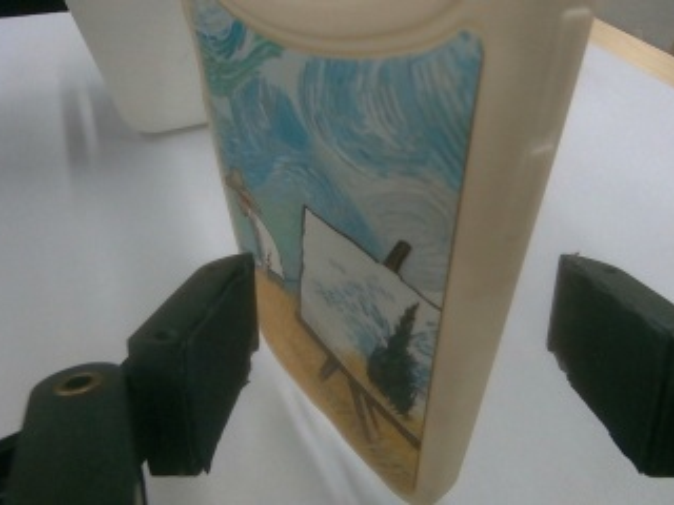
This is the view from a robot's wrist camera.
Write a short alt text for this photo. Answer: Black gripper fingers on either side of a cream object decorated with a painting of an easel.
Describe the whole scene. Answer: A cream-coloured object with a painted-style picture on its front stands on a white surface between two dark gripper fingers. The picture shows a canvas on an easel under a swirling blue sky. Part of another pale object is visible behind it at the upper left.
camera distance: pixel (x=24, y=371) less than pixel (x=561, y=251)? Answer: Yes.
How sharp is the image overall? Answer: Somewhat soft and grainy
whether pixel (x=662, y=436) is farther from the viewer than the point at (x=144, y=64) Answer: No.
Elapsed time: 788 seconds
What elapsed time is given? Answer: 788 seconds
